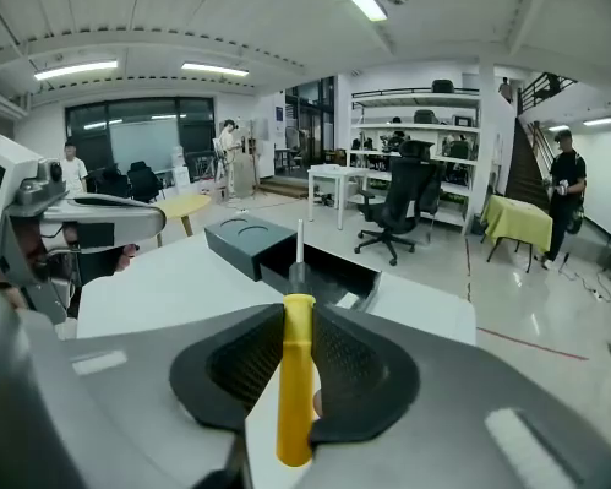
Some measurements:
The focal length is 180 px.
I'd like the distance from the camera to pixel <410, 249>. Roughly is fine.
~6 ft
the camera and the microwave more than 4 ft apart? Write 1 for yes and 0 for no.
not visible
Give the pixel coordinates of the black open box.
<321, 261>
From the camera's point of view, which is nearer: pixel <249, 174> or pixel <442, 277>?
pixel <442, 277>
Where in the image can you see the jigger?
can't see any jigger
